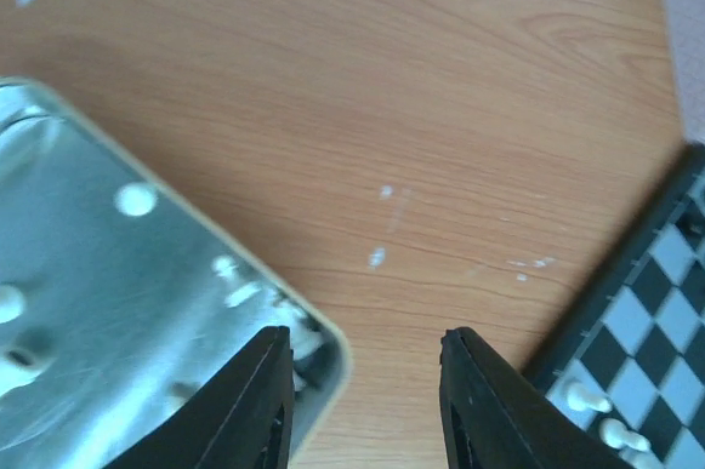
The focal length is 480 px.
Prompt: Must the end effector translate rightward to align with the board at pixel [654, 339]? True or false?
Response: true

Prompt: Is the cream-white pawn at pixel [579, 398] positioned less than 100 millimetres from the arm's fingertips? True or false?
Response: false

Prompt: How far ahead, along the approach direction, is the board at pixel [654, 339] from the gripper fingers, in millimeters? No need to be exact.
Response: 170

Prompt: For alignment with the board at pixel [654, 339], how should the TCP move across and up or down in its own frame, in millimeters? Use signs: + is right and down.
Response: [191, 153]

